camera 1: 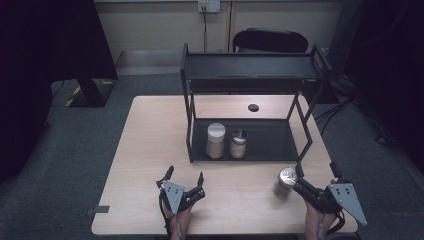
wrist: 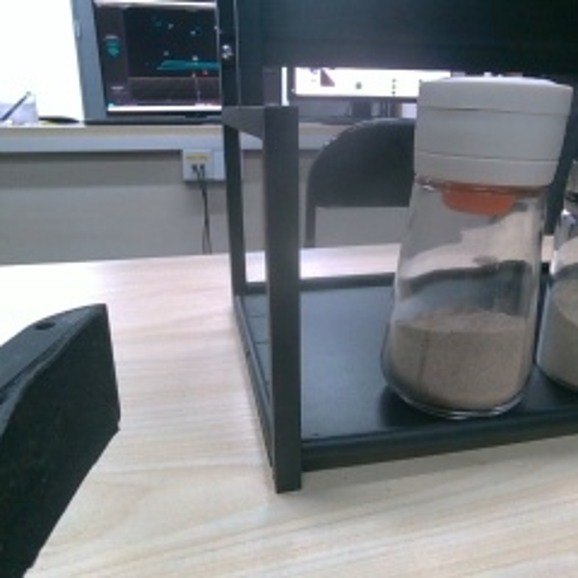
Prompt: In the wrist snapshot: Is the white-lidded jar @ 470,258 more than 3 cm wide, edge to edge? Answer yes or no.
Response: Yes.

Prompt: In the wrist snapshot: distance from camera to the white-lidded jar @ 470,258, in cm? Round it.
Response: 23 cm or so.

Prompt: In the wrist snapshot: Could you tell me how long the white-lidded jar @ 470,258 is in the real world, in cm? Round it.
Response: 15 cm.

